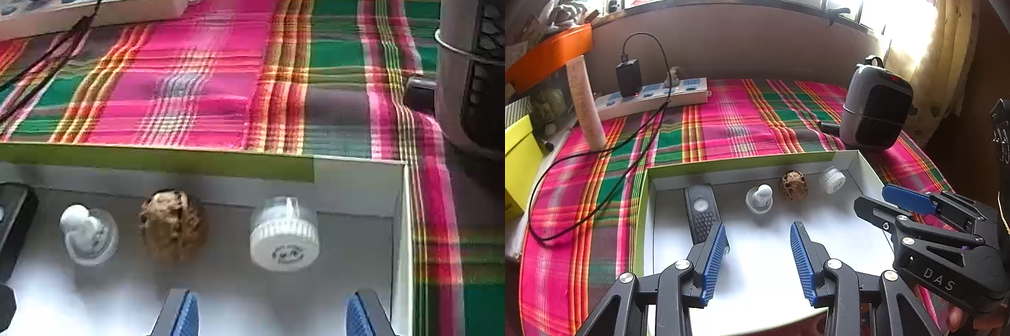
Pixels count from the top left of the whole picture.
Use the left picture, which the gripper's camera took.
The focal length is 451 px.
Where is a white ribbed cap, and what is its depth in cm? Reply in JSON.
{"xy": [284, 243], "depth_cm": 16.6}
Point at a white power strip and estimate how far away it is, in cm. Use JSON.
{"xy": [86, 2], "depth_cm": 35.5}
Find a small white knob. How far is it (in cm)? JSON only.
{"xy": [87, 233], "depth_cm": 18.1}
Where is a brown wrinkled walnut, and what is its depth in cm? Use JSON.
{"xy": [173, 225], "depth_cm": 17.4}
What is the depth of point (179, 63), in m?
0.30
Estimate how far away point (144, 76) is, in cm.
29.1
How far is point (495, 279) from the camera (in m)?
0.17
